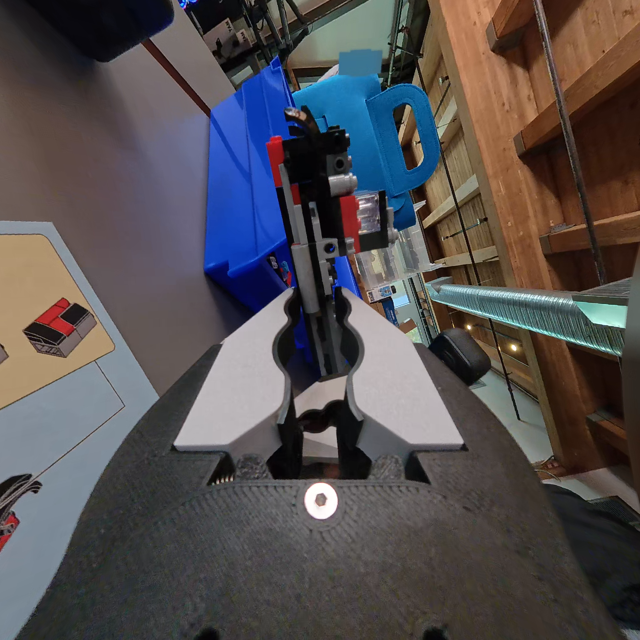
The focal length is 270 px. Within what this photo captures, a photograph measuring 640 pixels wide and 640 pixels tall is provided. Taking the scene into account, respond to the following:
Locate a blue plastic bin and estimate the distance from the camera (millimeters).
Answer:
(242, 207), 222 millimeters

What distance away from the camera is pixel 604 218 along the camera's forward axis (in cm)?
272.9

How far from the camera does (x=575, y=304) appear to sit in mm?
2227

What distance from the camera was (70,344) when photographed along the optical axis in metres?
0.10

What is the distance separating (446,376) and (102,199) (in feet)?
0.59

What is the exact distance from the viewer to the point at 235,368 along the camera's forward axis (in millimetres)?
85

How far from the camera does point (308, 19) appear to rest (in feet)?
12.39

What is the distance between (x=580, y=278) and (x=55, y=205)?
4.64 metres

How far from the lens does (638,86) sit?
2127 mm

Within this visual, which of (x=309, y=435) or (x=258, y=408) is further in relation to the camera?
(x=309, y=435)

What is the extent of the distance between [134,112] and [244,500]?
25.6 cm

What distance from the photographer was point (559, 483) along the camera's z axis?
3.63 meters

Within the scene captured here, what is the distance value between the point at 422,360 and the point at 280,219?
0.496ft

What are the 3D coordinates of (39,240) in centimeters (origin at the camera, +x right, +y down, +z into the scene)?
(-11.0, -3.1, 10.5)

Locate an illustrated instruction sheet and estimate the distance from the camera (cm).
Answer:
[52,329], 10.0 cm

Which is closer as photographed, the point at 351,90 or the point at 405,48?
the point at 351,90

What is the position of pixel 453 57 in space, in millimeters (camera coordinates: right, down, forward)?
(1597, -3137, 3205)

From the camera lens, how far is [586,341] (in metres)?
2.20

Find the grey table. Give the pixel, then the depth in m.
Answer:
(104,138), 0.155 m

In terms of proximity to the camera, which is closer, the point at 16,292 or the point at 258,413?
the point at 258,413
